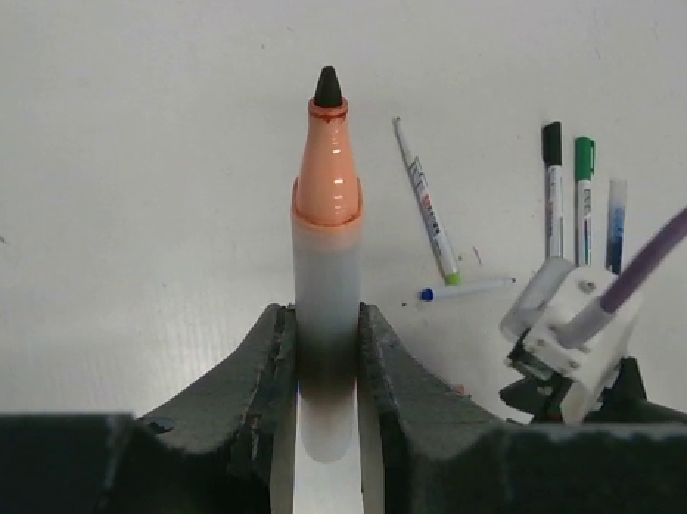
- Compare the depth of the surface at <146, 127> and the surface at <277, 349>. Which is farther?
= surface at <146, 127>
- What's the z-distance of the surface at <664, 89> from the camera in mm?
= 593
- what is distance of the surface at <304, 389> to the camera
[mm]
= 135
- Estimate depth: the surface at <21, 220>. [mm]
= 313
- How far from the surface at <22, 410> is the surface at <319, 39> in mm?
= 308
